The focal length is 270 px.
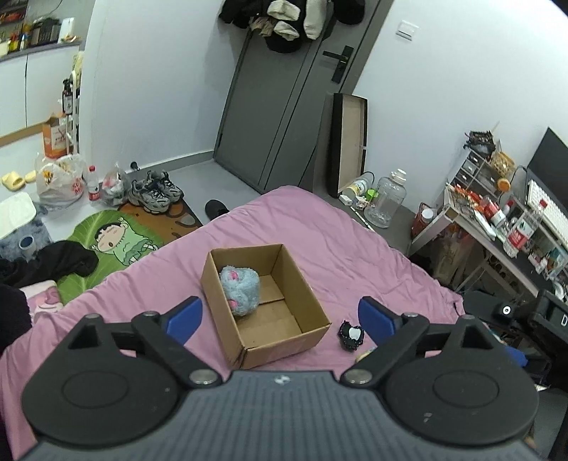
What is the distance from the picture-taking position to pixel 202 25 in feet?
3.353

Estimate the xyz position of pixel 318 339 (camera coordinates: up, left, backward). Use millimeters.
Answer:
(-177, -64, -426)

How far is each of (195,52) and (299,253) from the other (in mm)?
1253

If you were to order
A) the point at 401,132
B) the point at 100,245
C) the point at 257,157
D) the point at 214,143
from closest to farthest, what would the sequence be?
the point at 100,245
the point at 401,132
the point at 257,157
the point at 214,143

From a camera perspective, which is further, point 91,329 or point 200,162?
point 200,162

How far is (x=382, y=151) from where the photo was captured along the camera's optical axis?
3.845 ft

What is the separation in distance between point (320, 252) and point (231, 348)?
38.2 cm

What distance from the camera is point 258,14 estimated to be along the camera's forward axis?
38.77 inches

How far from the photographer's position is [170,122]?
133.7 cm

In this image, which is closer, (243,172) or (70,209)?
(70,209)

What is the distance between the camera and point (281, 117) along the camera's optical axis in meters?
1.417

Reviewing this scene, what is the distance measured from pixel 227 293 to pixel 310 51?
1313mm

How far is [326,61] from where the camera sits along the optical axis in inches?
44.30

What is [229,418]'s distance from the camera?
0.147ft

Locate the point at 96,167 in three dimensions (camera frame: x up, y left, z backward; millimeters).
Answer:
(359, 966, -1098)

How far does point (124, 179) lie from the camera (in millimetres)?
1150

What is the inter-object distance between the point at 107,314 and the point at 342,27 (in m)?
1.472

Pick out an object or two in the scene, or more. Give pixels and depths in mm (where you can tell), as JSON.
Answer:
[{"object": "cartoon mat", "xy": [109, 244], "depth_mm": 995}, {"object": "open cardboard box", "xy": [312, 301], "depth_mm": 449}, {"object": "clear jug", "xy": [388, 199]}, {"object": "bedspread", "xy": [337, 240], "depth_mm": 741}, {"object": "cluttered desk", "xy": [497, 227], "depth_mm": 741}]
